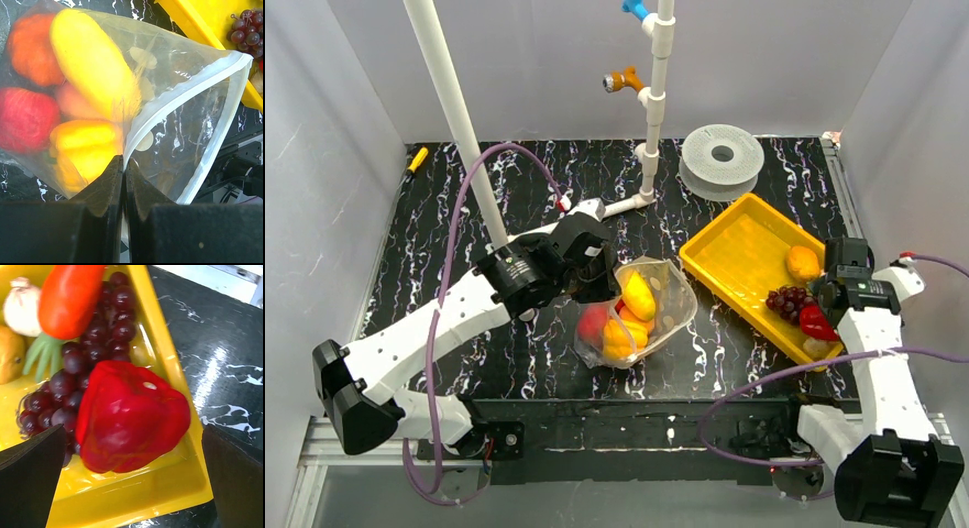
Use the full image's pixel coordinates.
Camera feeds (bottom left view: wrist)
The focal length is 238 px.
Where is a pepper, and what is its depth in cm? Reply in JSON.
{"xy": [128, 418], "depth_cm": 14.3}
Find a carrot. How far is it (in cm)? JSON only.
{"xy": [68, 297], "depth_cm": 17.5}
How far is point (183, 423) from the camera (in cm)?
16.0
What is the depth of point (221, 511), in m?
0.115
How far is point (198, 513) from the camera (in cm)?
27.0
